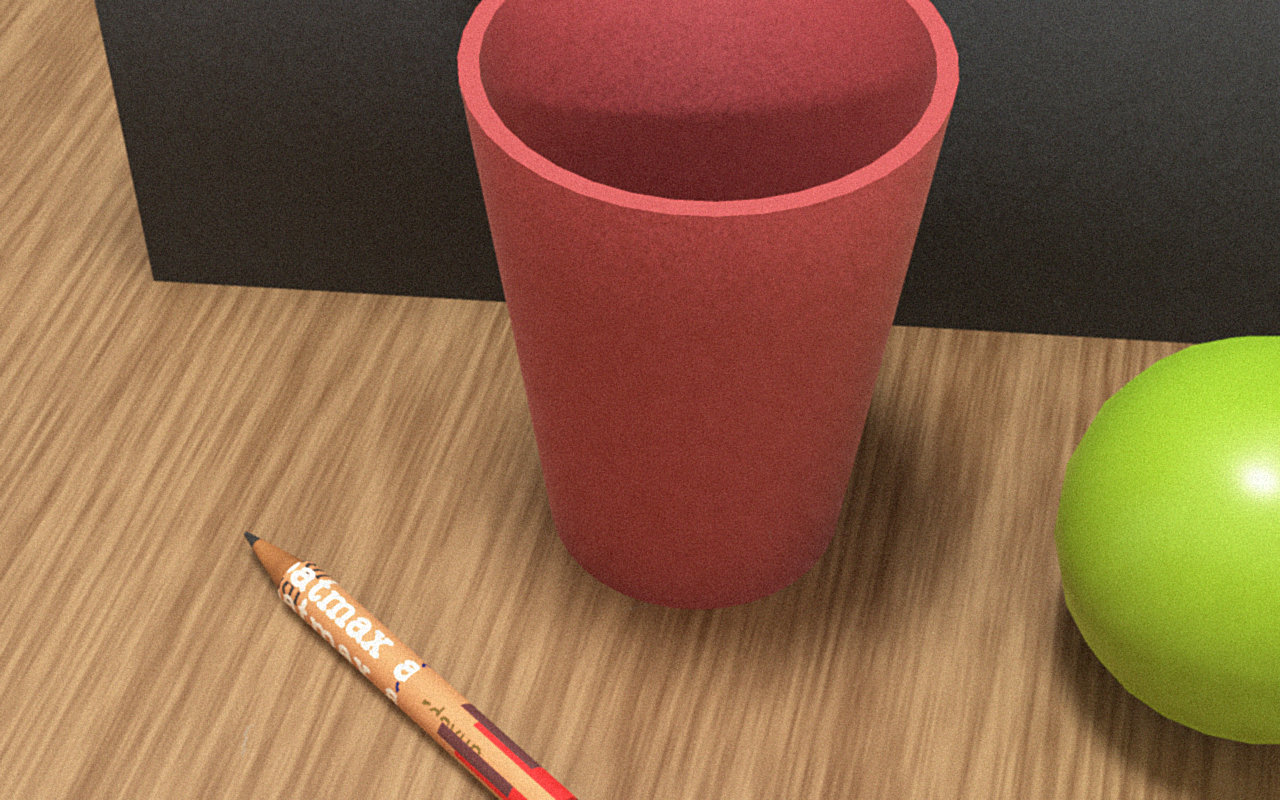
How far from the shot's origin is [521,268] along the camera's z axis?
308 millimetres

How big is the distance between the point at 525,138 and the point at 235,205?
0.283 ft

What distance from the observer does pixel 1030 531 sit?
365 millimetres

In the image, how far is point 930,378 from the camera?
0.391 metres

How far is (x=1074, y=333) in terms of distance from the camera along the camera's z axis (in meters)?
0.398

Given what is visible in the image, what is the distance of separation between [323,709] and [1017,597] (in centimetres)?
11.4

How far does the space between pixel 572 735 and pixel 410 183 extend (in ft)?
0.360

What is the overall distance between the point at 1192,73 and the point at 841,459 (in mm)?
89

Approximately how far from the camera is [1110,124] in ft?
1.195

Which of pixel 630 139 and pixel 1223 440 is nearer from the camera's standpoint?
pixel 1223 440

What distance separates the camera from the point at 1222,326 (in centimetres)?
39.4

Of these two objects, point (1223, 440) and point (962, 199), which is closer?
point (1223, 440)

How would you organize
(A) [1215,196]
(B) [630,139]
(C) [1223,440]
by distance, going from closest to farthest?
(C) [1223,440], (B) [630,139], (A) [1215,196]

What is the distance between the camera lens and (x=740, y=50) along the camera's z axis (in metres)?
0.339

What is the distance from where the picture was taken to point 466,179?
0.385 metres

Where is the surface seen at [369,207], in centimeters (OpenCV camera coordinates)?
(-4.9, -3.5, 39.2)

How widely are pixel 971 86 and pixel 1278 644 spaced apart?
0.112 meters

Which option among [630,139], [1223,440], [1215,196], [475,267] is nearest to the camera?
[1223,440]

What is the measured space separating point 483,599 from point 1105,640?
101mm

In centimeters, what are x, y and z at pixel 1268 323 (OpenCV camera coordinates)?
(11.5, -1.4, 39.2)

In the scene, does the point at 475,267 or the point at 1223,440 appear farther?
the point at 475,267

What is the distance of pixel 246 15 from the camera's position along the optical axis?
1.194 ft

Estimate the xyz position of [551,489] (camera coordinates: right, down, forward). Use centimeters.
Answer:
(-1.5, 1.5, 35.3)
